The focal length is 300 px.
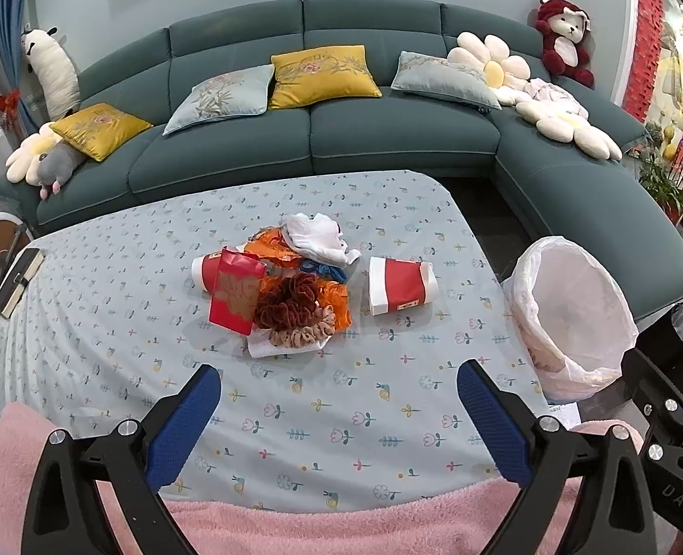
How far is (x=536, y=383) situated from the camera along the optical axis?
0.30m

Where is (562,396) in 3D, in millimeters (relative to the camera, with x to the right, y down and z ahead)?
(307, 163, 299)

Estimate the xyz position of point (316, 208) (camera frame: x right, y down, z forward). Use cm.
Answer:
(-4.5, -12.4, 52.0)

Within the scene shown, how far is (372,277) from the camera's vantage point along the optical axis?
37.6 cm

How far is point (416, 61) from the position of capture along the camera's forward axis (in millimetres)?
988

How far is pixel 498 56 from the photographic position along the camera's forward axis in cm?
106.0

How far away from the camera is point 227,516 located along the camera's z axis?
206mm

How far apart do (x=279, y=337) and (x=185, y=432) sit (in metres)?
0.24

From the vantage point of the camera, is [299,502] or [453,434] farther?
[453,434]

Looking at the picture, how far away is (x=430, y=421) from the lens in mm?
286

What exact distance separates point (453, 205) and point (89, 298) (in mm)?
715

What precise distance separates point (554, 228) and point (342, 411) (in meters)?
0.77

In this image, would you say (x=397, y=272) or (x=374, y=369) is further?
(x=397, y=272)

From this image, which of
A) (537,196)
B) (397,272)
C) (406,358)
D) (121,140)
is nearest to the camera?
(406,358)

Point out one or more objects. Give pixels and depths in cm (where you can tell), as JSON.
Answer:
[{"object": "white bag", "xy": [573, 314], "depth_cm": 45.7}, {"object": "pink fluffy blanket", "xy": [317, 537]}, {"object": "pale flowered cloth", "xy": [312, 422], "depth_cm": 29.1}, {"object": "book", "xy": [17, 281]}, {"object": "teal sofa", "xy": [317, 130], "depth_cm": 90.4}, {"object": "squashed red-and-white paper cup", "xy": [400, 286], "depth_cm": 36.6}]

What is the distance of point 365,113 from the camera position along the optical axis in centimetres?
91.3

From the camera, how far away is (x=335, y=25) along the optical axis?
3.491 feet

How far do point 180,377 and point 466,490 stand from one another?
359 mm
